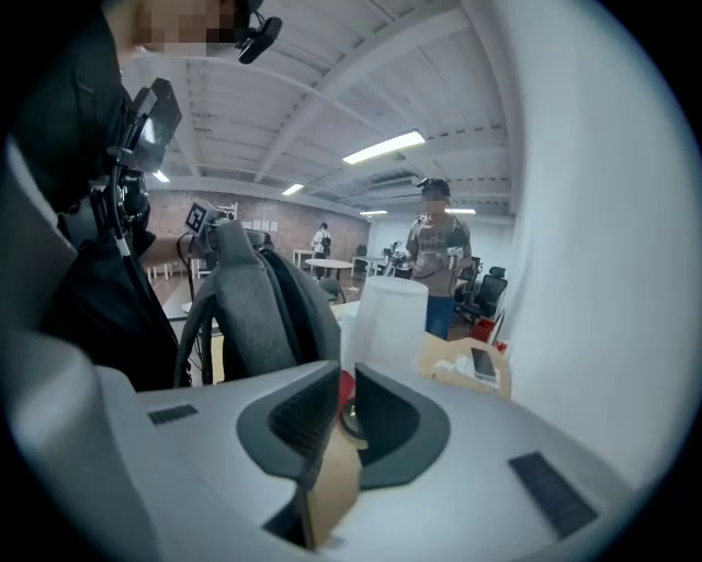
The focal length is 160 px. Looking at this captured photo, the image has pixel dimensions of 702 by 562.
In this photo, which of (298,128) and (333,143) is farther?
(333,143)

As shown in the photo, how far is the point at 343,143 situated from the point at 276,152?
1.186 m

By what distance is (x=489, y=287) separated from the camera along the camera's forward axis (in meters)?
2.509

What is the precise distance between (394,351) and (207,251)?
1.309 ft

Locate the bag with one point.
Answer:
(257,313)

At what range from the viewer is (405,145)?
159.2 centimetres

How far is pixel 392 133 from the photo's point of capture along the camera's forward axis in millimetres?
2051

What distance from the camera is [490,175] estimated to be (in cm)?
247.4

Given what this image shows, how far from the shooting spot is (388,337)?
25.4 cm

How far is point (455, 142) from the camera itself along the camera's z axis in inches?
71.85

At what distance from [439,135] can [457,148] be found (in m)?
0.353

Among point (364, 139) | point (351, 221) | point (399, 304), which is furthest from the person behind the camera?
point (351, 221)

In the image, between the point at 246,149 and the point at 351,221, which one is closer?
the point at 246,149

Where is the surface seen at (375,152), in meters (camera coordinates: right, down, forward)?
(0.332, -1.642, 1.845)

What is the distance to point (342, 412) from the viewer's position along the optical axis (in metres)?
0.372

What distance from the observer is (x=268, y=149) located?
251.0 centimetres

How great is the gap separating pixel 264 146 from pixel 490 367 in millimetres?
3944

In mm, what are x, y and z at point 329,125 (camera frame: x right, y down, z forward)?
(-312, -2298, 1969)
